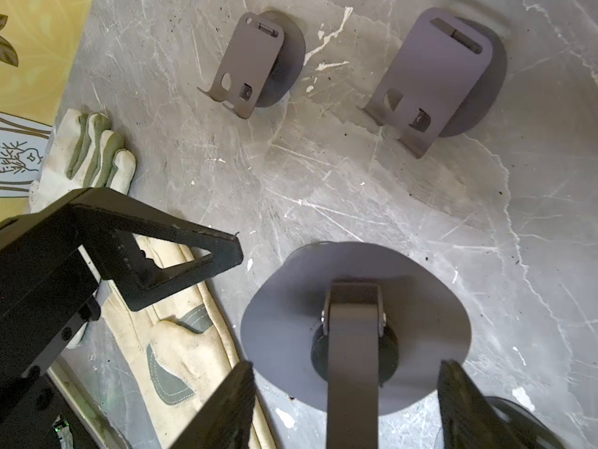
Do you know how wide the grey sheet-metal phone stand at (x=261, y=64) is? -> 0.070 m
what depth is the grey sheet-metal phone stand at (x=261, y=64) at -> 0.280 m
